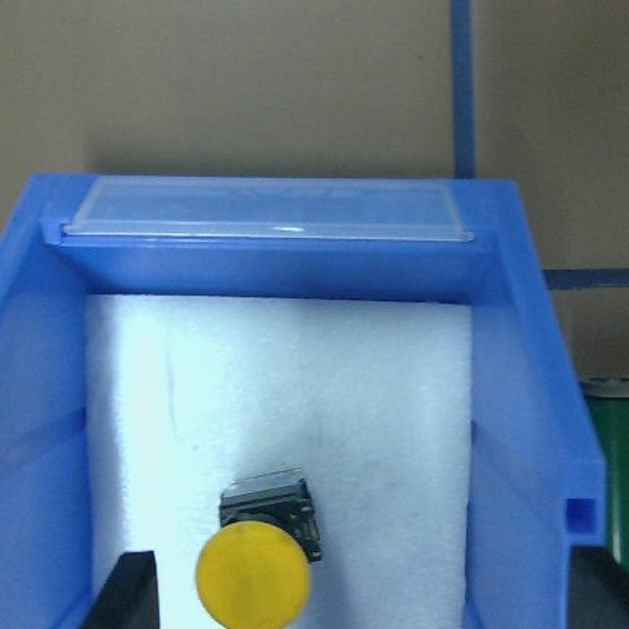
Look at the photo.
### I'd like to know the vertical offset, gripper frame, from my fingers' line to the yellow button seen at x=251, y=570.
down by 1.1 inches

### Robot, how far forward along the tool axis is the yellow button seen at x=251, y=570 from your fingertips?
2.2 inches

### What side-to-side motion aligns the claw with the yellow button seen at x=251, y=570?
left by 1.2 inches

